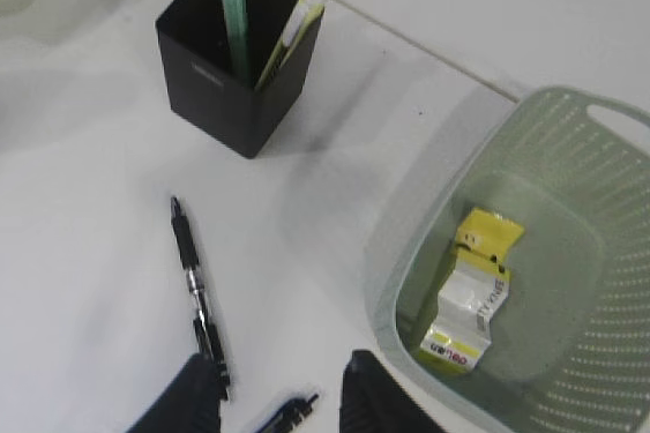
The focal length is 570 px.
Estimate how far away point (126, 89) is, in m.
0.42
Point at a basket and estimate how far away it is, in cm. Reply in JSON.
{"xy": [559, 386], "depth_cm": 38.0}
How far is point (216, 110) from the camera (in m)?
0.37
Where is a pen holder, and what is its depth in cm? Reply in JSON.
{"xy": [207, 95], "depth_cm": 35.9}
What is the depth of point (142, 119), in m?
0.42
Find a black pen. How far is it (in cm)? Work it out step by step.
Pixel: (207, 335)
Edges: (170, 199), (224, 400)
Size in pixels = sqrt((224 - 170)**2 + (400 - 199)**2) = 208 px
True size ~ 14.2 cm
Depth = focal length * true size / size in pixels = 570 * 14.2 / 208 = 38.9 cm
